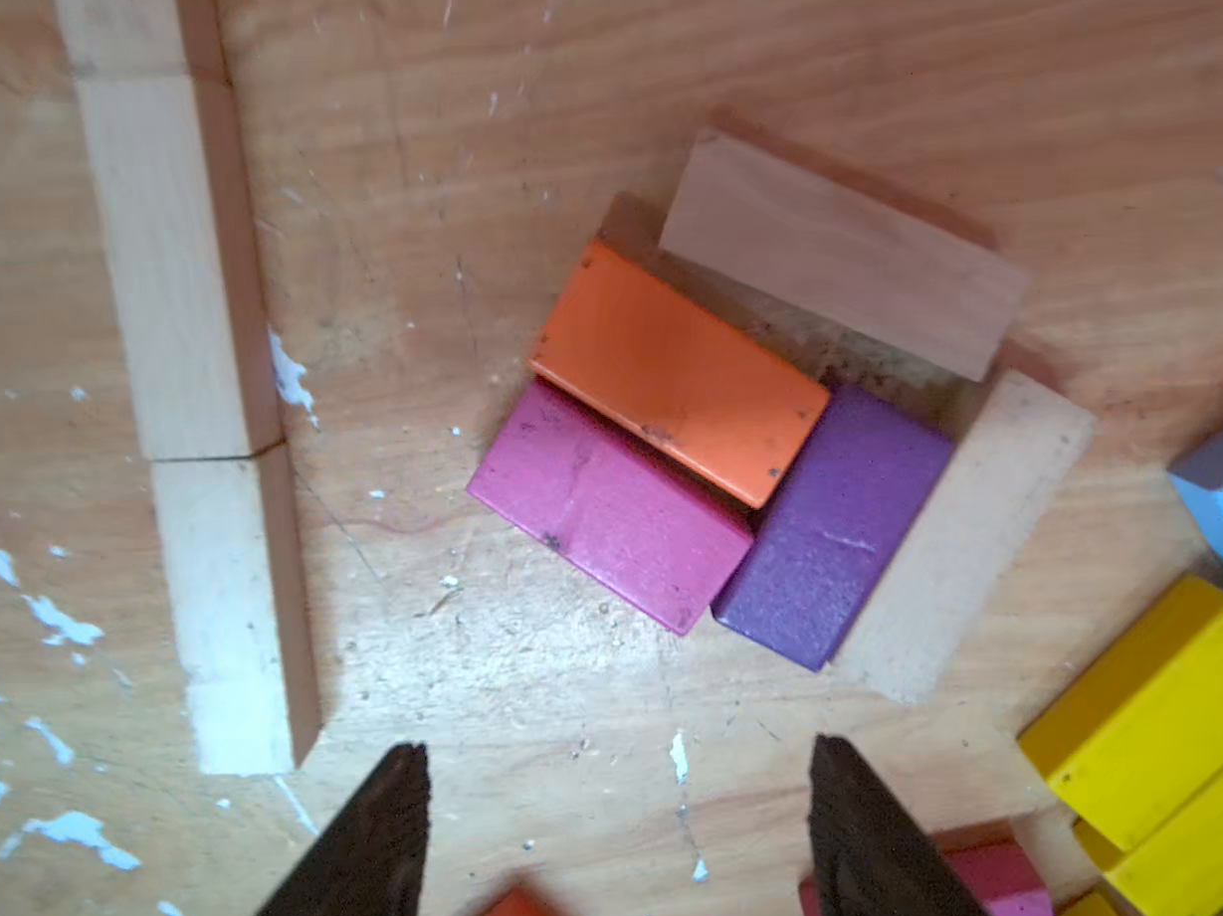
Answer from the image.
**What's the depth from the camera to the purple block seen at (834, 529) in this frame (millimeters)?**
approx. 152 millimeters

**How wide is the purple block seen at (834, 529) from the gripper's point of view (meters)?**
approx. 0.031 meters

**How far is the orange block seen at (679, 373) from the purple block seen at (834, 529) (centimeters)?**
approx. 4.9 centimeters

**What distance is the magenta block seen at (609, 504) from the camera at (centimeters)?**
approx. 15.1 centimeters

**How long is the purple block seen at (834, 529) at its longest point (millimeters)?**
approx. 60 millimeters

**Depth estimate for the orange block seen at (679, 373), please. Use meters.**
approx. 0.145 meters

